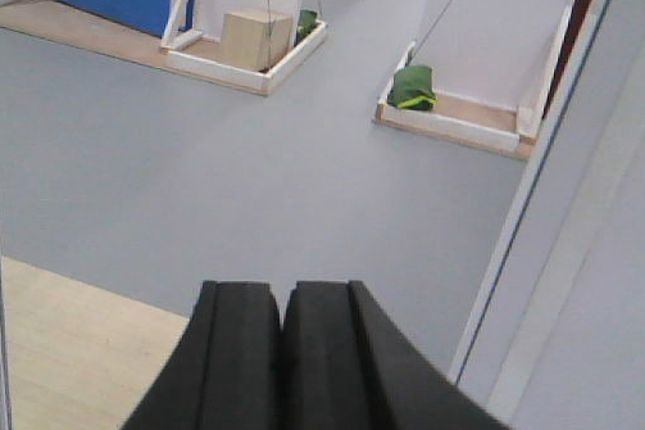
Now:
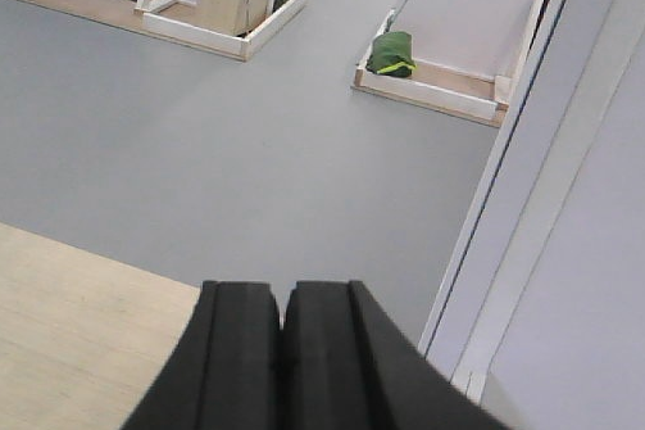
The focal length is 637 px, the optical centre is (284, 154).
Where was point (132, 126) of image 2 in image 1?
[157, 164]
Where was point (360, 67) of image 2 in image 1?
[381, 101]
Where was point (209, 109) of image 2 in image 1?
[232, 146]
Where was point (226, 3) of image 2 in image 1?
[248, 40]
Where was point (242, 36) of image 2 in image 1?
[264, 72]
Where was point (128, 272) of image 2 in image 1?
[152, 314]
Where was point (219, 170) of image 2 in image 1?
[242, 208]
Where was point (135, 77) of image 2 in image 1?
[160, 114]
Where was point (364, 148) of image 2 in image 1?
[385, 183]
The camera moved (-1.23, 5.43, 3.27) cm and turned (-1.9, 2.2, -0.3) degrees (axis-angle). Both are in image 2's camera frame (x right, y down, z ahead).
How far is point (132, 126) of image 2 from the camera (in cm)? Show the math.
Same point in image 1: (157, 164)
Lens distortion: small
Without the rotation = (157, 164) rotated by (1.9, -2.2, 0.3) degrees = (131, 142)
Parallax in y = 142 − 126 = 16 px
Pixels from centre = 142 − 154 = -12 px
Depth = (focal length × move down − pixels from centre × move ahead) ÷ parallax = (637 × 5.43 − (-12) × 3.27) ÷ 16 = (3458.91 − (-39.24)) ÷ 16 = 3498.15 ÷ 16 = 218.6 cm
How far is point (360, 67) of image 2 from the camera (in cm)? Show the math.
Same point in image 1: (381, 101)
Lens distortion: small
Without the rotation = (381, 101) rotated by (1.9, -2.2, 0.3) degrees = (357, 80)
Parallax in y = 80 − 67 = 13 px
Pixels from centre = 80 − 154 = -74 px
Depth = (focal length × move down − pixels from centre × move ahead) ÷ parallax = (637 × 5.43 − (-74) × 3.27) ÷ 13 = (3458.91 − (-241.98)) ÷ 13 = 3700.89 ÷ 13 = 284.7 cm
